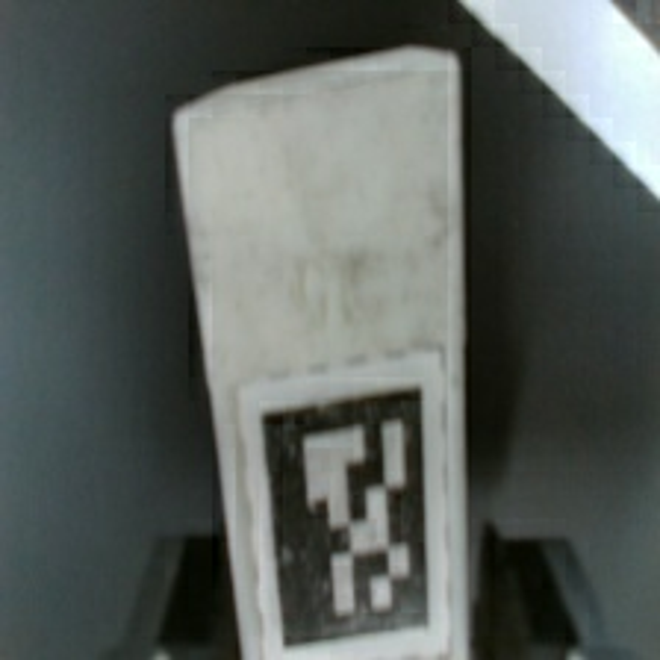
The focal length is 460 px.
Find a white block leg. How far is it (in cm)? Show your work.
Pixel: (325, 266)
Opposite edges: (205, 358), (464, 354)
Apparent span = √((464 − 205)² + (358 − 354)²) = 259 px
Physical span ≈ 3.4 cm
Depth = focal length × physical span / apparent span = 460 × 3.4 / 259 = 6.0 cm
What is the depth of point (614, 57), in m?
0.080
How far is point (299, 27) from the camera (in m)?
0.079
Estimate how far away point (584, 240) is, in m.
0.086
